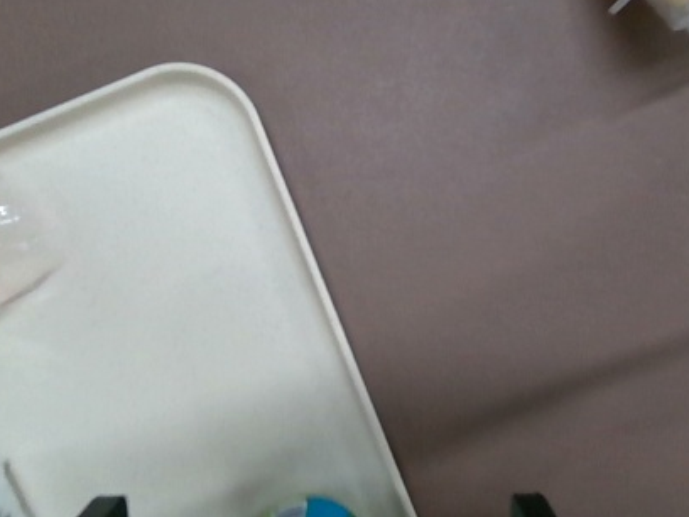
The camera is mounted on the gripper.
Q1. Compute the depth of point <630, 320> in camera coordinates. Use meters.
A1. About 0.263 m.

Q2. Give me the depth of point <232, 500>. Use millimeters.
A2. About 269 mm.

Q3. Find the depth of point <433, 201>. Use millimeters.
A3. About 269 mm.

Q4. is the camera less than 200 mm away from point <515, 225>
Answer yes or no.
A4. No.

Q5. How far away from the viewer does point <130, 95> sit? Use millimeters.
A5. About 273 mm.

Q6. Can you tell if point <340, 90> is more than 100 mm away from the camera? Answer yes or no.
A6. Yes.

